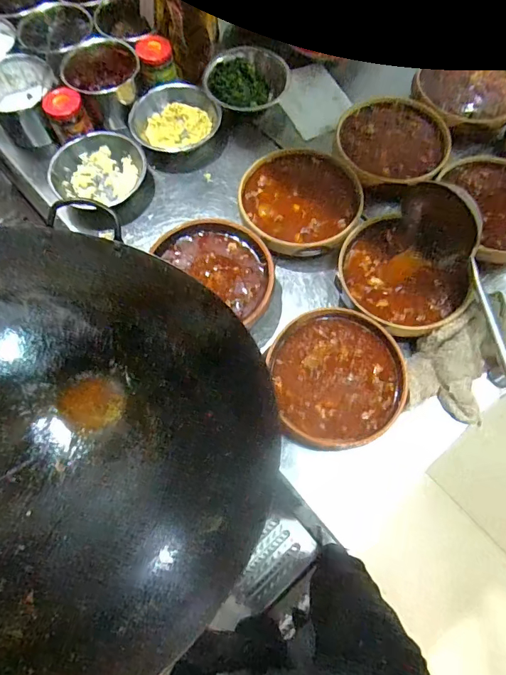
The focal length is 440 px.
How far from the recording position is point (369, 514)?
4.430 feet

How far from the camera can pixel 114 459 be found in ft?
1.770

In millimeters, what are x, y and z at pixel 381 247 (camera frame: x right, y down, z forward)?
(205, -143, 706)

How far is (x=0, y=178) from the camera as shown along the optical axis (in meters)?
1.731

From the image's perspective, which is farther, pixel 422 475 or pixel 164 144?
pixel 422 475

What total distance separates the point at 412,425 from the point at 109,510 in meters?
1.069

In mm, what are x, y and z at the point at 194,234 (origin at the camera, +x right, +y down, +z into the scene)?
(-95, -166, 716)

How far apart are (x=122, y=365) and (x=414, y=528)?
1089 millimetres

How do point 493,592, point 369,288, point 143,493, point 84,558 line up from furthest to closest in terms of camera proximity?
1. point 493,592
2. point 369,288
3. point 143,493
4. point 84,558

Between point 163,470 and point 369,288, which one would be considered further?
point 369,288

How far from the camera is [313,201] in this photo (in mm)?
746

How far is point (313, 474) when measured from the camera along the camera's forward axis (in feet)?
4.573

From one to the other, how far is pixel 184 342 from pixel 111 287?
0.431 feet

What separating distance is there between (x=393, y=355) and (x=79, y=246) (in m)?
0.461

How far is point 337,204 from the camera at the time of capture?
738mm

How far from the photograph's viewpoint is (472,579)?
1.247m

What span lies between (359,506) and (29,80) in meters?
1.361

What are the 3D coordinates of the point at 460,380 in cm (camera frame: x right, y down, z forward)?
(29.6, 6.1, 63.0)

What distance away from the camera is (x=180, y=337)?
1.918 feet

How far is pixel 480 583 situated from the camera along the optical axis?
4.078 ft

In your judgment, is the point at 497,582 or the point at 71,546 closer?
the point at 71,546

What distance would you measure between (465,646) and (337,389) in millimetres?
1073

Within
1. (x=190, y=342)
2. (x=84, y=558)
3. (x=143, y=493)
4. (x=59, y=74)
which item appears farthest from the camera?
(x=59, y=74)
